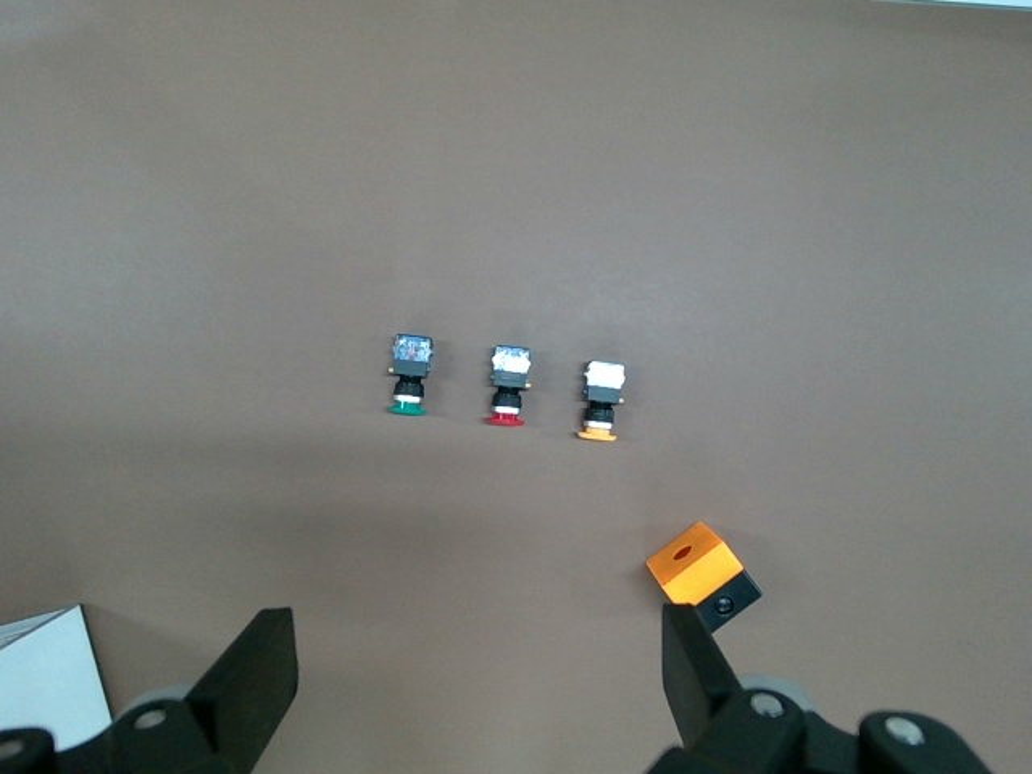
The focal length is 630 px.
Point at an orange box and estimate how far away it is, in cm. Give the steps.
Position in the image: (697, 563)
Edge pixels: (663, 589), (725, 543)
Apparent size = √((725 − 663)² + (589 − 543)²) = 77 px
Real size ≈ 7.1 cm
Depth = focal length × real size ÷ apparent size = 630 × 7.1 ÷ 77 = 58.1 cm
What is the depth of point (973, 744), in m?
0.664
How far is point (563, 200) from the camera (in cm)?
63.1
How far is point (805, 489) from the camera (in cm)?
64.9
